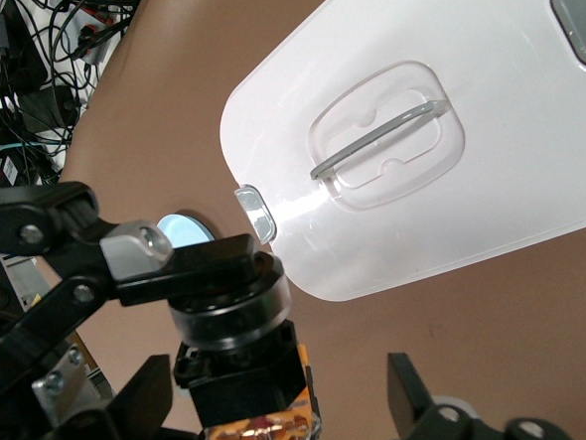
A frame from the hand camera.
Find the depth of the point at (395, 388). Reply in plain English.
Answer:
It's about 5.3 in away.
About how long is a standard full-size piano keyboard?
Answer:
About 1.2 metres
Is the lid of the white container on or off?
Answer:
On
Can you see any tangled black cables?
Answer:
Yes, there are tangled black cables in the top left corner.
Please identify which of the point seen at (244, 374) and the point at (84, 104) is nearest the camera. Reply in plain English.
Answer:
Should be the point seen at (244, 374).
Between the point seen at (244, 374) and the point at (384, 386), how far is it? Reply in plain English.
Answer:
I get 17.5 in.
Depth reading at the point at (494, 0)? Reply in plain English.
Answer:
9.4 in or so.
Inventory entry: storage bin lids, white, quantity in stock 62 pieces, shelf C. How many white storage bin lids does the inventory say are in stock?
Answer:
The inventory lists 62 pieces in stock.
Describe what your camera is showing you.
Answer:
A white lidded container with a grey handle sits on a brown surface, with black robot parts in the foreground and a tangle of cables at the top left.
